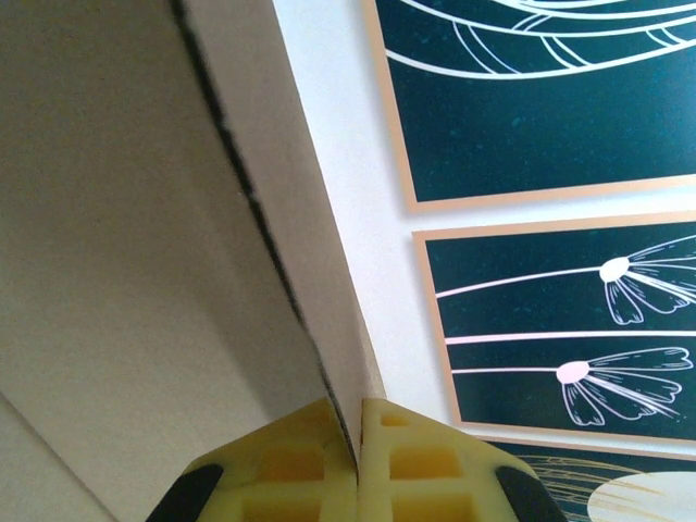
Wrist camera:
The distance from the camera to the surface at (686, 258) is 360mm.
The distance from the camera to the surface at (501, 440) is 594mm.
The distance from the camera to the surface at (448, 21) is 299mm.
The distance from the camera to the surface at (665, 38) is 274mm.
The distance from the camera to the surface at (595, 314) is 421mm.
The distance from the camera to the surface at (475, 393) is 544mm.
